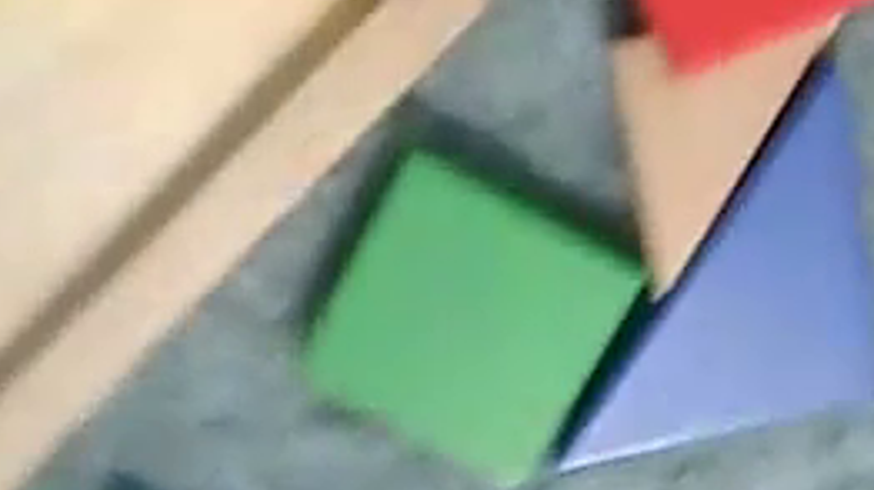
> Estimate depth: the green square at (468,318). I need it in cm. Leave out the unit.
20.3
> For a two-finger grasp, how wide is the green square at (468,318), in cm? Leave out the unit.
3.6
